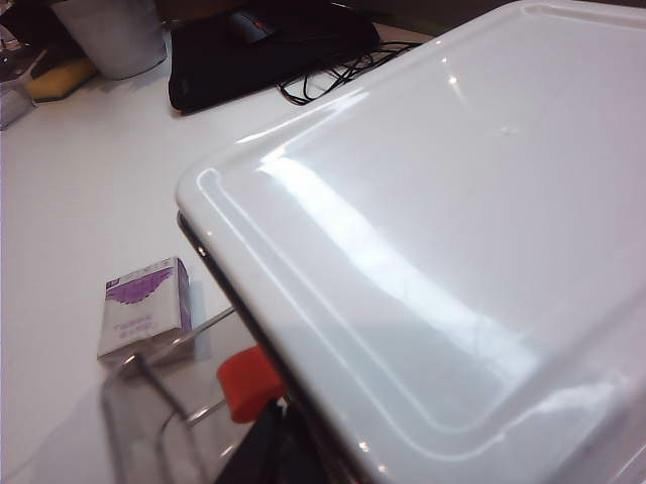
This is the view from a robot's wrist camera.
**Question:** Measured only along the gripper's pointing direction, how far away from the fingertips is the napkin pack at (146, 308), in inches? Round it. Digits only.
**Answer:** 6

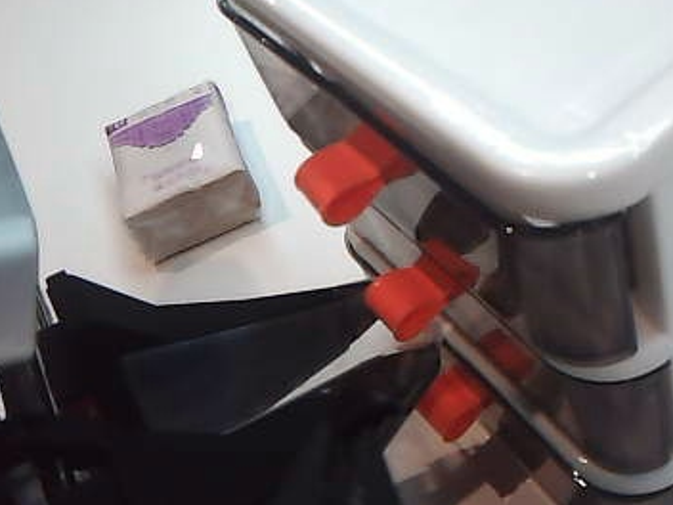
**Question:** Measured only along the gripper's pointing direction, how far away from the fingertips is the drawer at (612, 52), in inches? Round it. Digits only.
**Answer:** 3

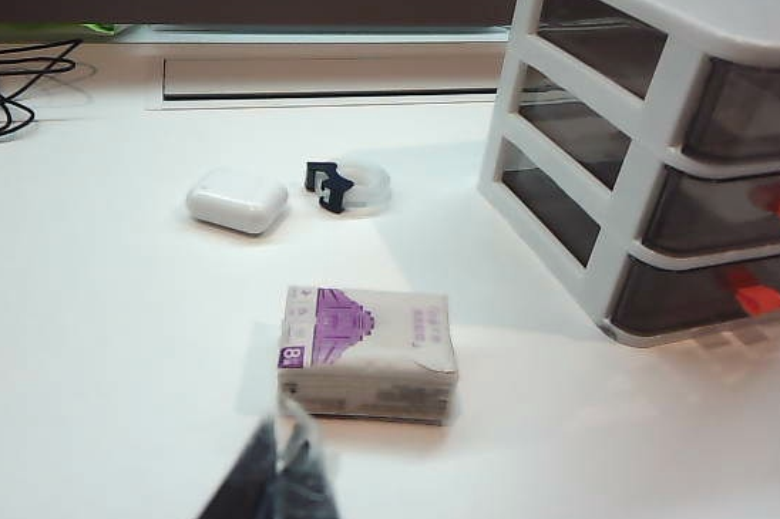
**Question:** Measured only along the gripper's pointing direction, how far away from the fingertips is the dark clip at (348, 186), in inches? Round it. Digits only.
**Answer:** 11

